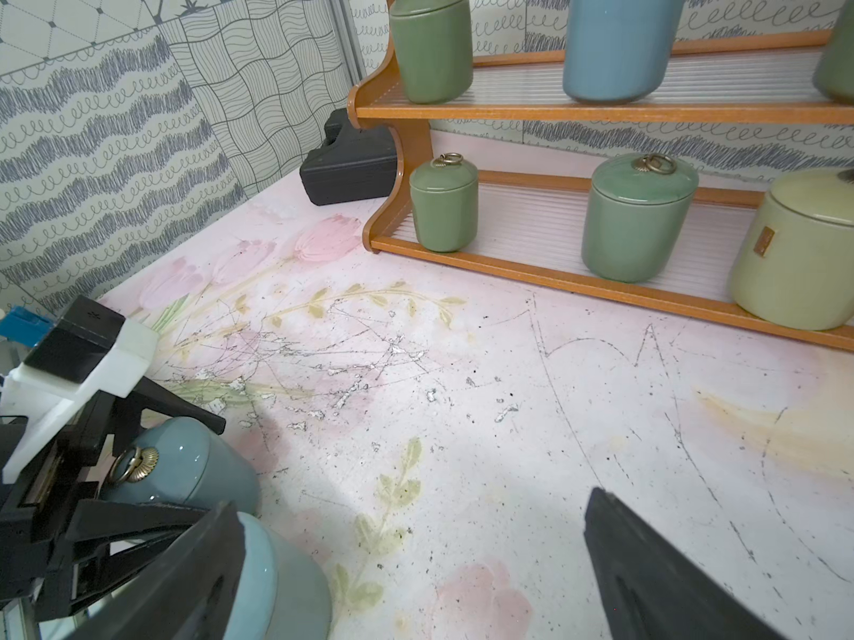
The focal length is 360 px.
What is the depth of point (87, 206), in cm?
53.7
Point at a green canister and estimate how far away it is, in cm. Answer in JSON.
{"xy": [642, 188], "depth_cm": 29.3}
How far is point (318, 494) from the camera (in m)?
0.291
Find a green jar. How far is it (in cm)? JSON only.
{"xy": [429, 25], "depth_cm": 31.5}
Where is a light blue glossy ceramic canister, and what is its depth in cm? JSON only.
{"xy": [621, 34], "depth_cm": 24.8}
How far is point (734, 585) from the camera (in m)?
0.209
